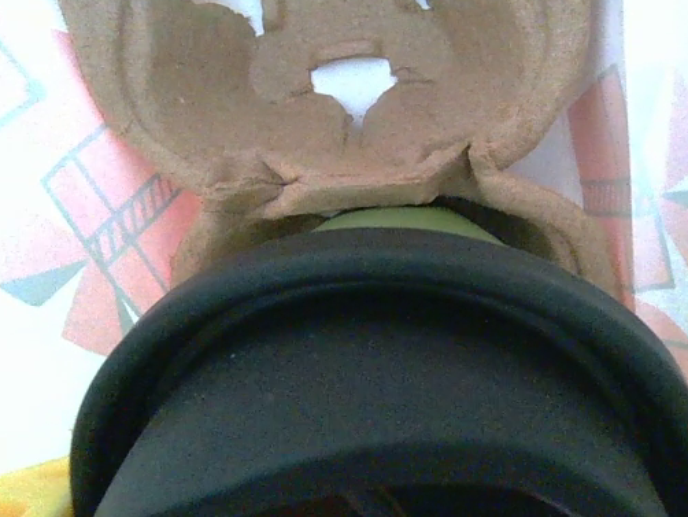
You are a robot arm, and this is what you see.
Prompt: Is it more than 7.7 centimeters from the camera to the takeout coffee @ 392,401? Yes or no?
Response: No.

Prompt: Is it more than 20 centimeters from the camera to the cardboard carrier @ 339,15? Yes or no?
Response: No.

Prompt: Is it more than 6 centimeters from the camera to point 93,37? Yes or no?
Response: Yes.

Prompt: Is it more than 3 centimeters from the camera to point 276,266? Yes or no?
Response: Yes.

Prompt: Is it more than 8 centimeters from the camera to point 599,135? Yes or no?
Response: Yes.

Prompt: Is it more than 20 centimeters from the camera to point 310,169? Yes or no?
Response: No.

